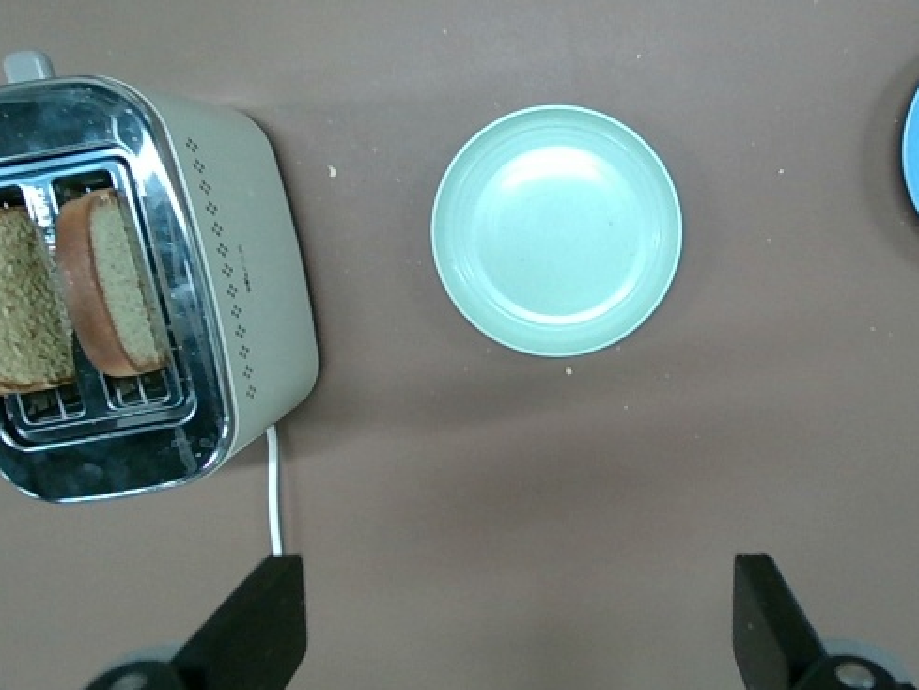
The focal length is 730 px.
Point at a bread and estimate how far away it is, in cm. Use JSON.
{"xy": [17, 346], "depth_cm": 41.6}
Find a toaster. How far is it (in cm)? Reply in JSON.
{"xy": [46, 140], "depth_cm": 41.0}
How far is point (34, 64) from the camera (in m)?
0.457
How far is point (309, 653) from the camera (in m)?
0.655
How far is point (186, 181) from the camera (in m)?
0.432
